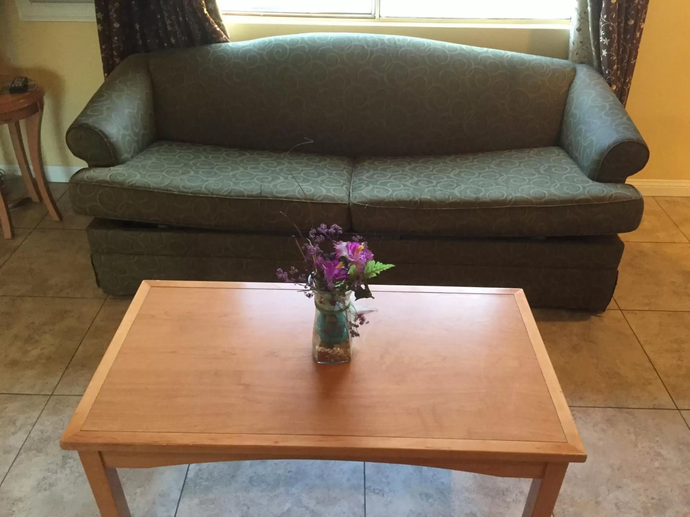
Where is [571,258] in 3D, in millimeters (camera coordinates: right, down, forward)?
(810, 0, 2043)

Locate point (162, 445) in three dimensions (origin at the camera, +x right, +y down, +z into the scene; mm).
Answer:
(-361, 370, 1128)

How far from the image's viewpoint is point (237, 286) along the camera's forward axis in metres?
1.60

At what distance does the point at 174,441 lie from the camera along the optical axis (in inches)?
44.6

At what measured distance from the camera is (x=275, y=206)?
1989 mm

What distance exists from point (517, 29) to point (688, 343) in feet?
4.99

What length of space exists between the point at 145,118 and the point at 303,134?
2.12 feet

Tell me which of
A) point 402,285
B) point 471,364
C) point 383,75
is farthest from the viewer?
point 383,75

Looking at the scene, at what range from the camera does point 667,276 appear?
2405mm

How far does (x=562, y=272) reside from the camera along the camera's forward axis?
6.82ft

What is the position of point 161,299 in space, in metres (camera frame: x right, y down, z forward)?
(-0.50, 0.11, 1.54)

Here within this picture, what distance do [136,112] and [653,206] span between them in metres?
2.53

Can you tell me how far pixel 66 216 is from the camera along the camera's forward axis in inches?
108

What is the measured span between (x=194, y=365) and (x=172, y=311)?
0.23 metres

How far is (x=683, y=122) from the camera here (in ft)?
9.36

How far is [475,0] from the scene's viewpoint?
271 cm

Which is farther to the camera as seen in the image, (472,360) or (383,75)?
(383,75)

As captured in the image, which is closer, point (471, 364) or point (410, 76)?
point (471, 364)

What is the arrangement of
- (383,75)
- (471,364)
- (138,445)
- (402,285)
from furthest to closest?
(383,75) > (402,285) > (471,364) > (138,445)

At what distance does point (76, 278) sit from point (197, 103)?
877 mm

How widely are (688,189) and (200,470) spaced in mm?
2814

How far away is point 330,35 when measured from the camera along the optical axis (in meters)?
2.44
